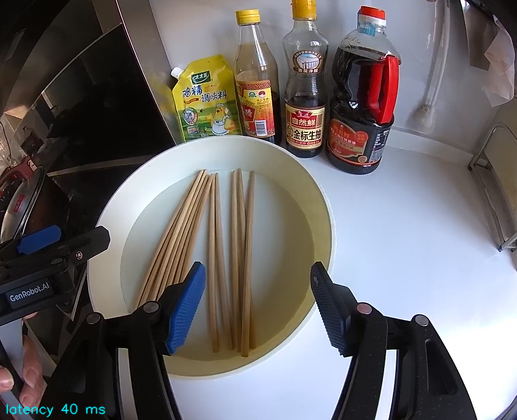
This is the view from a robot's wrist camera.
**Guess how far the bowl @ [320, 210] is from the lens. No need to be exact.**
About 8 inches.

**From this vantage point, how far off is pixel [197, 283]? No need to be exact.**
Around 4 inches.

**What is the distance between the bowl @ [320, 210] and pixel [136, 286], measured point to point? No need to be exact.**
It's about 9 inches.

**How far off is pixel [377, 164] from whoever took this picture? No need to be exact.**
About 12 inches from the camera.

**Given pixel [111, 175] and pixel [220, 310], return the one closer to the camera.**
It looks like pixel [220, 310] is nearer.

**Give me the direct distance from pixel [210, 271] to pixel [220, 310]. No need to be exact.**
Around 2 inches.

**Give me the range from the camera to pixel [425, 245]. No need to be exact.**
About 9 inches.

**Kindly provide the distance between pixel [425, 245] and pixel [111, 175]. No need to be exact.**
They're about 25 inches apart.

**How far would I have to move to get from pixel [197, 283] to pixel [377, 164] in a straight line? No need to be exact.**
12 inches

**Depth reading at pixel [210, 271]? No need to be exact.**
Pixel [210, 271] sits about 9 inches away.

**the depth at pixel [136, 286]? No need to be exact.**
Roughly 9 inches from the viewpoint.

